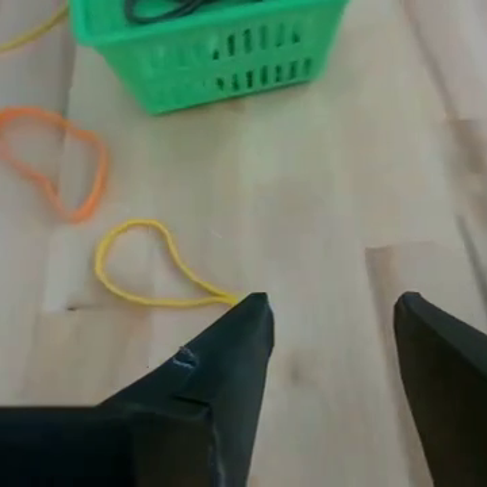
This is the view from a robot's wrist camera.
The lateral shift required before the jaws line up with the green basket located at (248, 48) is 1.3 inches to the left.
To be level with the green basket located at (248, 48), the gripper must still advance 4.3 inches.
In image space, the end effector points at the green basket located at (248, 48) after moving up.
